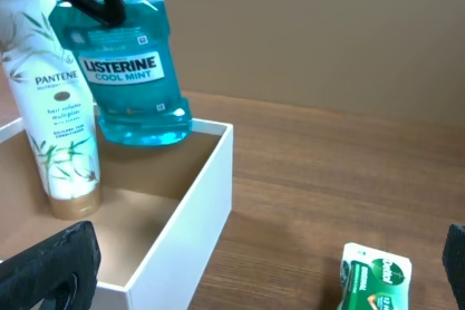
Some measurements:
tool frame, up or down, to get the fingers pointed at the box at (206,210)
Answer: down
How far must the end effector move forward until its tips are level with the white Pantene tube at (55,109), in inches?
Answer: 8.0
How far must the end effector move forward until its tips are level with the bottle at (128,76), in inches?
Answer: 7.0
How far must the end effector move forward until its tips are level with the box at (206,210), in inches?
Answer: 6.1
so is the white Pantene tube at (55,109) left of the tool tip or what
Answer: Yes
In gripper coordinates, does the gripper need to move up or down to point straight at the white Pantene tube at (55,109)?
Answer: down
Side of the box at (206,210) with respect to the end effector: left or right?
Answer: left
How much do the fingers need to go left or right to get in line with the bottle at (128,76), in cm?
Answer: 11.3 to the left
